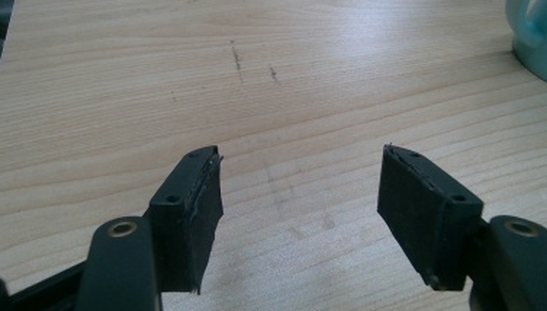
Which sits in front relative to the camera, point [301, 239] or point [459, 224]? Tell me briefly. I'd say point [459, 224].
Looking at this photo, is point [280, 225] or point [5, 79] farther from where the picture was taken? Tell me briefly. I'd go with point [5, 79].
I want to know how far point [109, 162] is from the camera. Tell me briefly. I'd say 7 inches.
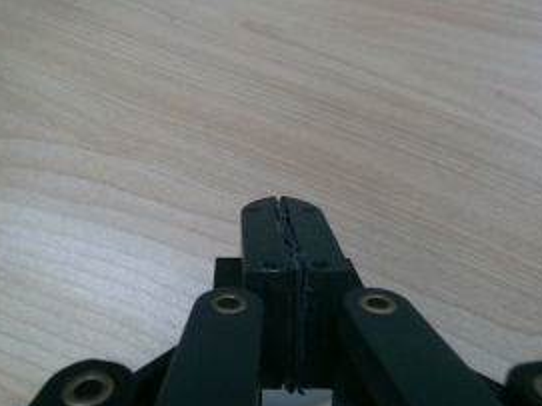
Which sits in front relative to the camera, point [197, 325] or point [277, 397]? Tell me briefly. I'd say point [197, 325].
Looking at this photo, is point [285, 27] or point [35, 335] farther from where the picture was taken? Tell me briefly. I'd go with point [285, 27].
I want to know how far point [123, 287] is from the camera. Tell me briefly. I'd say 6 inches.
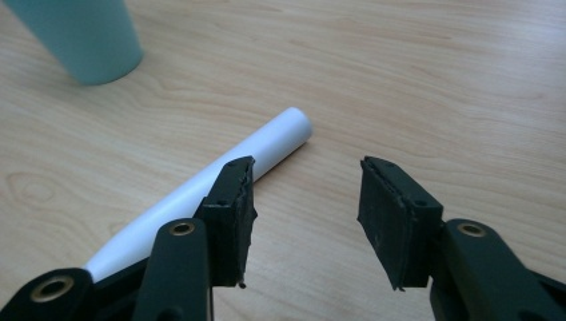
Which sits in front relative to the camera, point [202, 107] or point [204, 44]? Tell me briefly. I'd say point [202, 107].
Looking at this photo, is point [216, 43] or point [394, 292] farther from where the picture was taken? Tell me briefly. I'd go with point [216, 43].
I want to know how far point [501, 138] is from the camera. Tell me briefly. I'd say 8 inches.
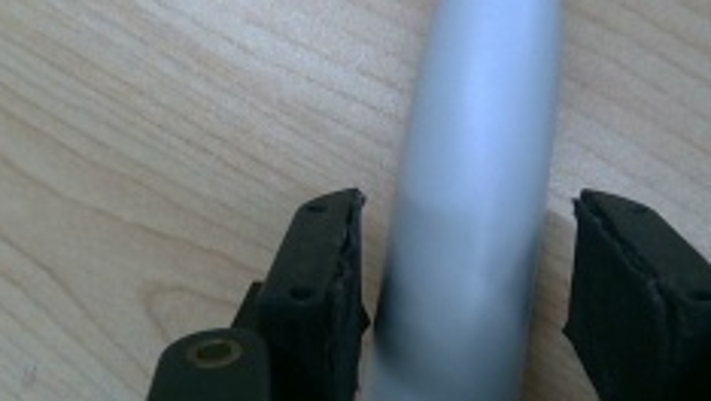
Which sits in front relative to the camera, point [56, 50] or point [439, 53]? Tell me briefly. I'd say point [439, 53].
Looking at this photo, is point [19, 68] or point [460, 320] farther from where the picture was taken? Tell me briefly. I'd go with point [19, 68].
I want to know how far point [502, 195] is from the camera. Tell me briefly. I'd say 4 inches.
